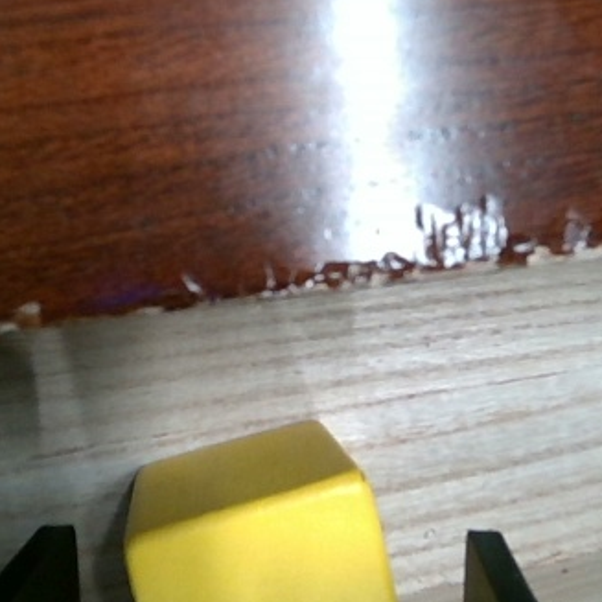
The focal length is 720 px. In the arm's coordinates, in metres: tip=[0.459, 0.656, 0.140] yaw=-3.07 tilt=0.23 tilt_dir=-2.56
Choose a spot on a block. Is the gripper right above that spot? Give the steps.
Block: at (258, 547)
Where the gripper would land: (278, 553)
Offset right in the picture ≈ -0.007 m
Offset up in the picture ≈ 0.012 m
Picture right, in the arm's axes = (cos(yaw), sin(yaw)) = (cos(-3.07), sin(-3.07)) = (-0.997, -0.072)
Picture up, in the arm's axes = (-sin(yaw), cos(yaw)) = (0.072, -0.997)
Move = offset right * picture right + offset up * picture up = -0.007 * (-0.997, -0.072) + 0.012 * (0.072, -0.997) = (0.008, -0.011) m
New position = tip + move = (0.459, 0.656) + (0.008, -0.011) = (0.467, 0.645) m
Length of the move = sqrt(0.008^2 + (-0.011)^2) = 0.014 m
Lined up (within 0.02 m)? 0.014 < 0.02, so yes
